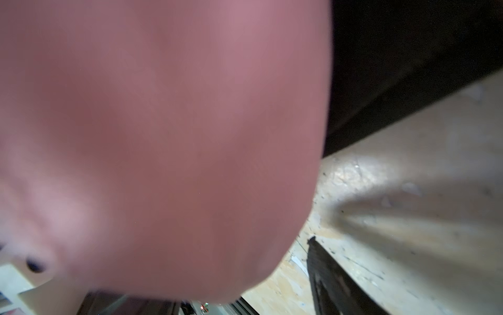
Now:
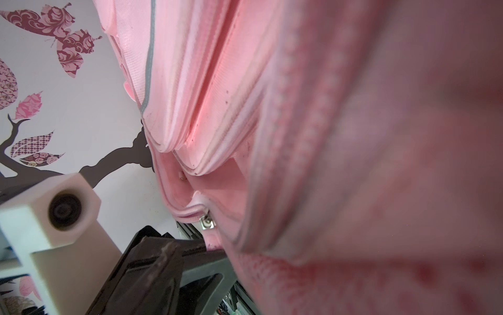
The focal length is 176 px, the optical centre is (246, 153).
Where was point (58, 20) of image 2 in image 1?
out of view
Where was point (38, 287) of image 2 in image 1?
moved
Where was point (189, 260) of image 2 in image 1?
moved
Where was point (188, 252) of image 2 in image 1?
moved
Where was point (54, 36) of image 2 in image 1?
out of view
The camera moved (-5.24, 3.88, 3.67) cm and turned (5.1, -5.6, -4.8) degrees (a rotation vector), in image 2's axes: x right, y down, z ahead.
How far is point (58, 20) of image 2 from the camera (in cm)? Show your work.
Match in image 1: out of view, so can't triangulate
Estimated depth ≈ 47.0 cm
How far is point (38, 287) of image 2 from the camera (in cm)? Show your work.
Match in image 1: it moved, so can't triangulate
Estimated depth ≈ 9.6 cm
